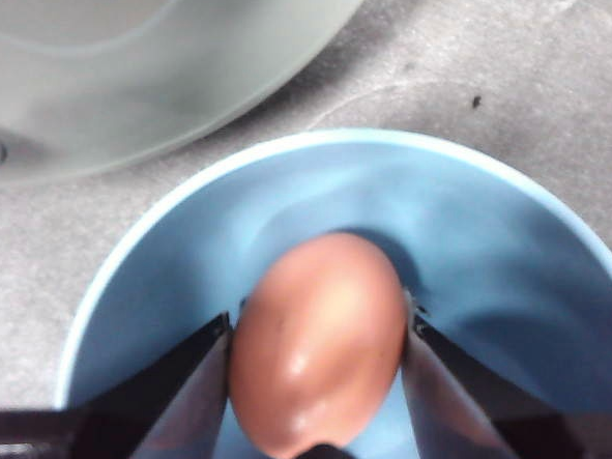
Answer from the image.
additional distance pixel <198, 53> beyond the brown egg at <317, 345> ... 2.8 centimetres
additional distance pixel <193, 260> beyond pixel <529, 187> ... 2.2 centimetres
additional distance pixel <602, 72> beyond pixel <515, 350> ... 2.7 centimetres
point-to-point distance pixel <193, 260>–pixel <602, 72> ... 13.8 centimetres
distance from the brown egg at <317, 345> to pixel <246, 265> ... 3.5 centimetres
true distance pixel <86, 167> to pixel <515, 350> ... 12.5 centimetres
